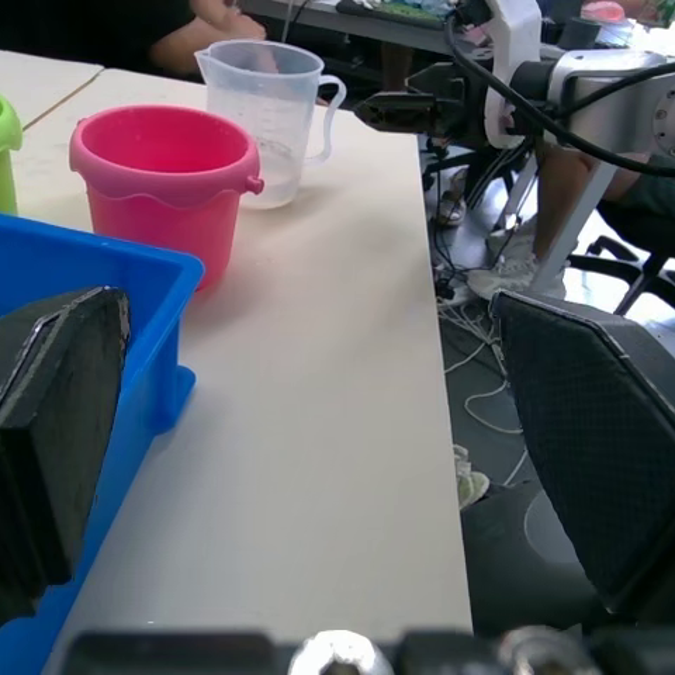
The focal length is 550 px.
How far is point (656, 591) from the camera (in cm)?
6.3
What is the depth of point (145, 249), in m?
0.254
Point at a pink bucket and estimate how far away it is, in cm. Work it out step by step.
Location: (161, 189)
Opposite edges: (74, 133), (236, 214)
Size in pixels = √((236 - 74)² + (214 - 133)²) = 181 px
Physical size ≈ 10.2 cm
Distance from the camera = focal length × physical size / size in pixels = 550 × 10.2 / 181 = 31.0 cm
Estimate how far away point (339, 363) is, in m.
0.344
